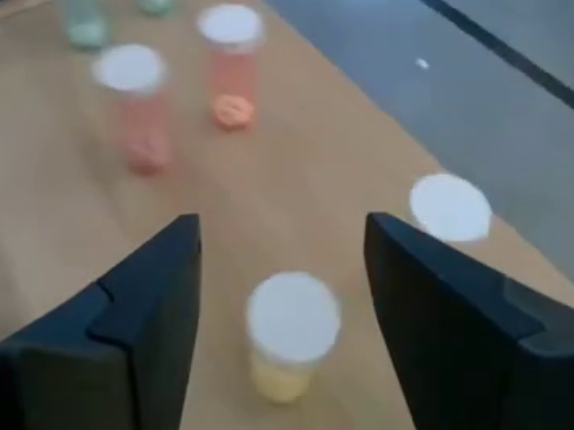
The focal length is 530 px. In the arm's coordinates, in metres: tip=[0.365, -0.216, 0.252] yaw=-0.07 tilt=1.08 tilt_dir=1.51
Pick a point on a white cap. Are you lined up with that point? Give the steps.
White cap: at (293, 320)
Spot straight below the gripper: (280, 330)
Gap right in the picture ≈ 0.004 m
Gap up in the picture ≈ 0.003 m
Picture right, in the arm's axes = (cos(yaw), sin(yaw)) = (cos(-0.07), sin(-0.07)) = (0.998, -0.070)
Picture up, in the arm's axes = (-sin(yaw), cos(yaw)) = (0.070, 0.998)
Move = gap right × picture right + gap up × picture up = 0.004 × (0.998, -0.070) + 0.003 × (0.070, 0.998) = (0.004, 0.003) m
Goal = tip + move = (0.365, -0.216) + (0.004, 0.003) = (0.369, -0.213) m
Length of the move = √(0.004² + 0.003²) = 0.005 m
Lined up (within 0.02 m)? 0.005 < 0.02, so yes
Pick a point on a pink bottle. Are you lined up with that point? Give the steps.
Pink bottle: at (128, 68)
Spot straight below the gripper: (280, 330)
Gap right in the picture ≈ -0.058 m
Gap up in the picture ≈ 0.106 m
Picture right, in the arm's axes = (cos(yaw), sin(yaw)) = (cos(-0.07), sin(-0.07)) = (0.998, -0.070)
Picture up, in the arm's axes = (-sin(yaw), cos(yaw)) = (0.070, 0.998)
Move = gap right × picture right + gap up × picture up = -0.058 × (0.998, -0.070) + 0.106 × (0.070, 0.998) = (-0.050, 0.110) m
Goal = tip + move = (0.365, -0.216) + (-0.050, 0.110) = (0.315, -0.106) m
Length of the move = √((-0.050)² + 0.110²) = 0.121 m
Lined up (within 0.02 m)? 0.121 ≥ 0.02, so no
